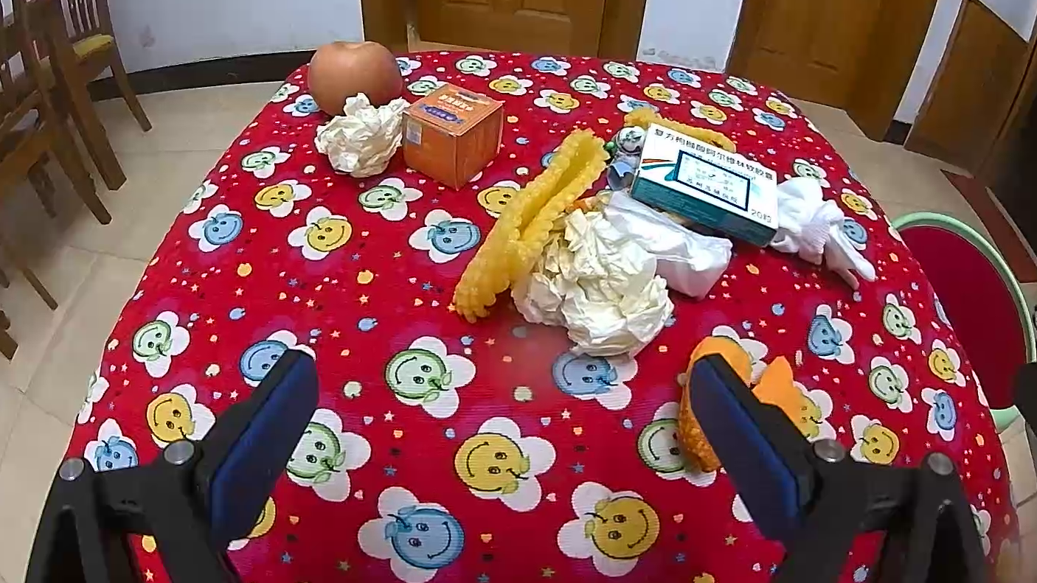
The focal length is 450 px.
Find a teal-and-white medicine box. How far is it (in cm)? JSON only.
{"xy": [706, 185], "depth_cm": 23.2}
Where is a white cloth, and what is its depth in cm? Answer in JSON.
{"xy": [817, 218], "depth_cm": 22.4}
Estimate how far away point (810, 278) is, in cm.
23.4
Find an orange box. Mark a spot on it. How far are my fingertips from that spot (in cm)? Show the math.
Where the fingertips would meet: pixel (504, 344), depth: about 13.1 cm
Orange box: pixel (453, 133), depth: about 25.1 cm
Forward = object depth - fingertip depth = 25.1 - 13.1 = 12.0 cm
Right of the fingertips: about -2.9 cm
Down from the fingertips: about -8.7 cm
Straight-line distance = sqrt(forward^2 + right^2 + down^2) = sqrt(12.0^2 + (-2.9)^2 + (-8.7)^2) = 15.1 cm
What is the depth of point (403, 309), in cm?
21.3
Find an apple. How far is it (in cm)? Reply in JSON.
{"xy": [354, 74], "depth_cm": 31.4}
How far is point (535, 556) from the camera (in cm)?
13.2
